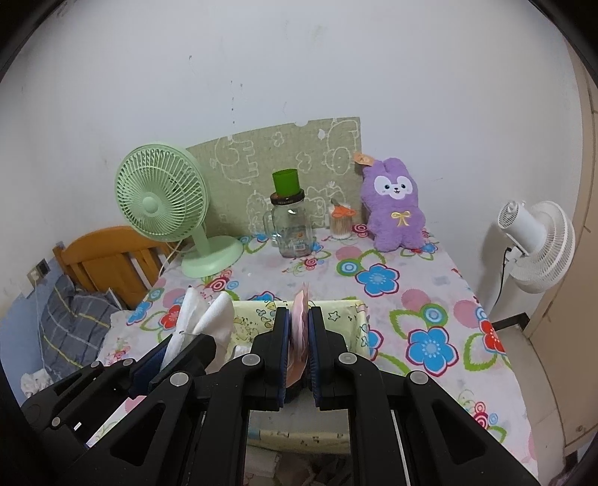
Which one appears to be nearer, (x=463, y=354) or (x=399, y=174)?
(x=463, y=354)

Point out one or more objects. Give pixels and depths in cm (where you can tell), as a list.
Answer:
- floral-print cloth (377, 277): 41.0 cm
- purple plush rabbit (395, 205): 44.7 cm
- green desk fan (163, 202): 36.2 cm
- glass mug-jar (290, 233)
- table (448, 284): 35.6 cm
- yellow cartoon-print fabric bin (359, 317): 22.5 cm

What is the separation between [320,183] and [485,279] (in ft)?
2.474

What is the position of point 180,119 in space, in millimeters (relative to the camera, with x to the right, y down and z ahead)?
(-308, -360, 470)

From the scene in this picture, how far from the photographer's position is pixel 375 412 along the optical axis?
2.00 inches

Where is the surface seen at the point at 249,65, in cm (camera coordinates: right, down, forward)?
(-11.4, -45.1, 39.5)

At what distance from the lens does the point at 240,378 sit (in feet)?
0.222

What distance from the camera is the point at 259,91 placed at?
1.432ft

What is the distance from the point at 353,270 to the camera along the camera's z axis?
443mm

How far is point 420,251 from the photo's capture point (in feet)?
1.493

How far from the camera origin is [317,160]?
0.529 meters

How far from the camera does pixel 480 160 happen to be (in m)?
0.460

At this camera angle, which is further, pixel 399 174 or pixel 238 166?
pixel 238 166

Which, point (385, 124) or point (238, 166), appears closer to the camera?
point (385, 124)

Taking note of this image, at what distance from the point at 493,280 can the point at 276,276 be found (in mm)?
874

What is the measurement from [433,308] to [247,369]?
35.0cm

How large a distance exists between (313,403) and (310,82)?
60.4 centimetres

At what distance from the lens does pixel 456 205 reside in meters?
0.547
